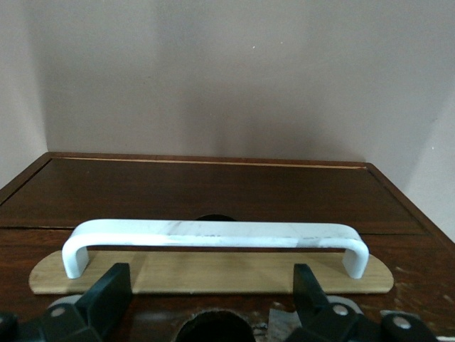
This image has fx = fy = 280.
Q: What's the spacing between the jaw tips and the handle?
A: ~0.068 m
